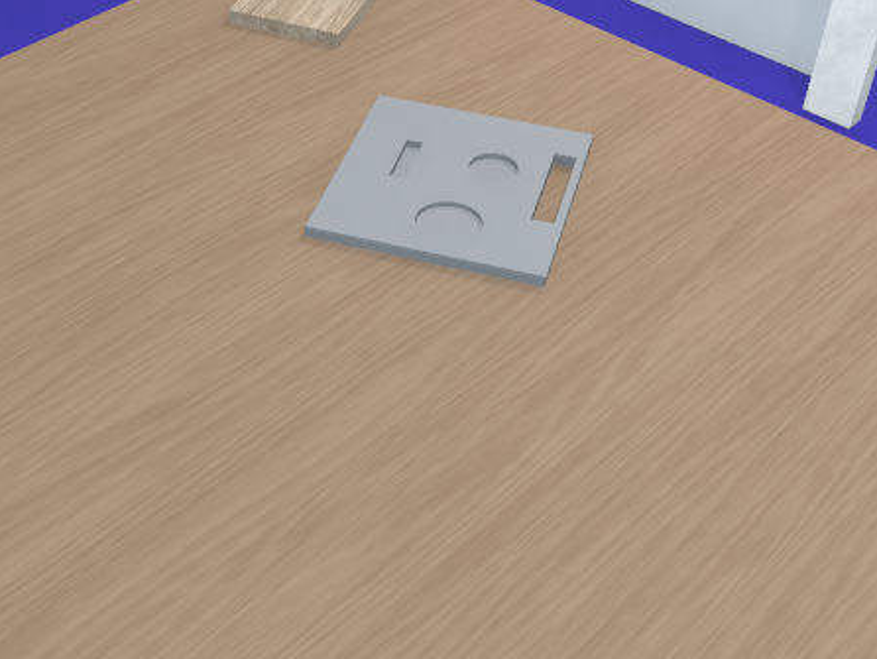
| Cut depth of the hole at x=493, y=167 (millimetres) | 4 |
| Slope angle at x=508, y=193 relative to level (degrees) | 0 |
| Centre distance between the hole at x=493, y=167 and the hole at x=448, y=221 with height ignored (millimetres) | 66 |
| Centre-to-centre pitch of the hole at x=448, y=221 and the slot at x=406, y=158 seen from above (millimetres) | 71 |
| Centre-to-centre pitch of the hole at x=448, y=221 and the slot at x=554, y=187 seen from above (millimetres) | 78 |
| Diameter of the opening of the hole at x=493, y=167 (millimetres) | 32 |
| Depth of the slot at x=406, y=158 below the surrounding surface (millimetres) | 5 |
